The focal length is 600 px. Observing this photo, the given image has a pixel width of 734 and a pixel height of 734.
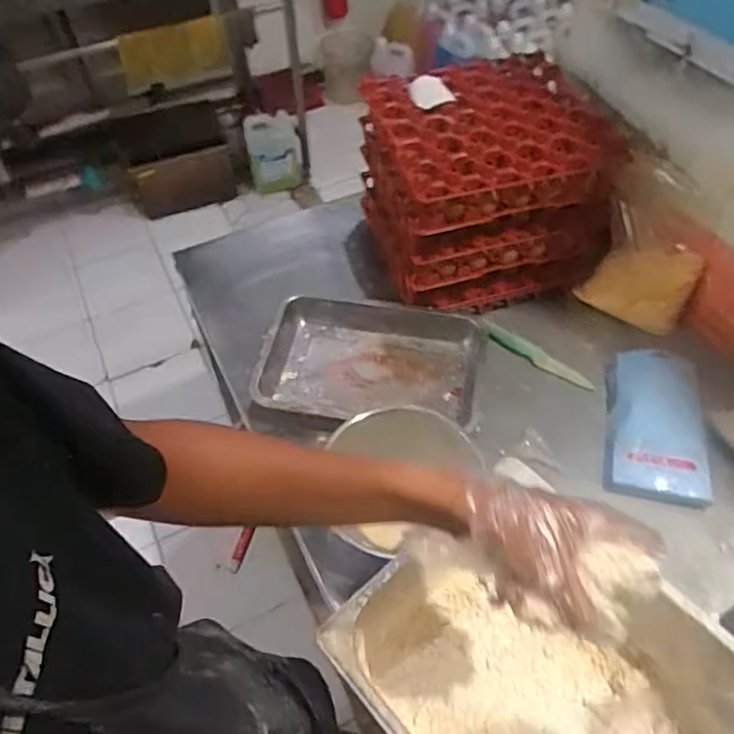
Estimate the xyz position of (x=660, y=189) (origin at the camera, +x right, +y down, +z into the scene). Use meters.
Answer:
(0.400, -0.242, 0.821)

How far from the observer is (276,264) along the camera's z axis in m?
1.027

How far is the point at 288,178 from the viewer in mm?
2402

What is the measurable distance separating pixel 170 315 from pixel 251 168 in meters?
0.715

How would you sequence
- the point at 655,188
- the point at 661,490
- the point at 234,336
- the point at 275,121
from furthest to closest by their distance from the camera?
the point at 275,121 → the point at 234,336 → the point at 655,188 → the point at 661,490

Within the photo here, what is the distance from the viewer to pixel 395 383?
861mm

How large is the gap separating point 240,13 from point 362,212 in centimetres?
143.5

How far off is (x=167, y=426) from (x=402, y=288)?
0.490 m

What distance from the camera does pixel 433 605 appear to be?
651 millimetres

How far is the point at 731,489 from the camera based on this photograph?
0.758 m

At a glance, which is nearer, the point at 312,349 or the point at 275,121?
the point at 312,349

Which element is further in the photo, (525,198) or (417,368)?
(417,368)

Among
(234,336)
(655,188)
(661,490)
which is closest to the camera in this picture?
(661,490)

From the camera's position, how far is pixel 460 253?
2.686 feet

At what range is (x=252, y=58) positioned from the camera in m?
2.291

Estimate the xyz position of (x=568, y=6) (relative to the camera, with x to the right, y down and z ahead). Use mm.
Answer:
(806, -1447, 2411)

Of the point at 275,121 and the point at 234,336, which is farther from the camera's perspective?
the point at 275,121

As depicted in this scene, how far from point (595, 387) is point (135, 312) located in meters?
1.698

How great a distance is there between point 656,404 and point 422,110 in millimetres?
505

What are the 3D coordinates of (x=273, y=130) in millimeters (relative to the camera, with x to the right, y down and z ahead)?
(-366, -926, 2361)

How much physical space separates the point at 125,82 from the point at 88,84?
0.478 ft

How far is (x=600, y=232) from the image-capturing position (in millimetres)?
875

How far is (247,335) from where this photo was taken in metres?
1.061
